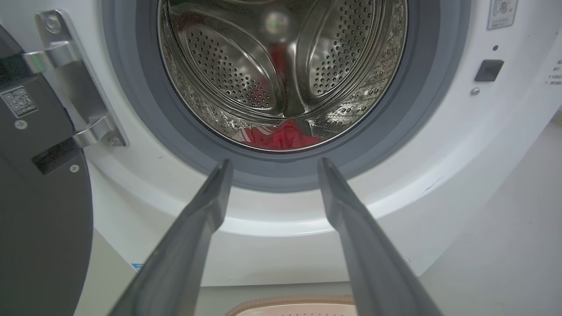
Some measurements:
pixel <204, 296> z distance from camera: 476 millimetres.
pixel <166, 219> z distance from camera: 311 millimetres.
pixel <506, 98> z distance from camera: 219 millimetres.
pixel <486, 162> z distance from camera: 261 millimetres.
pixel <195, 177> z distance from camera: 291 millimetres.
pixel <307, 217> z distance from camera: 345 millimetres.
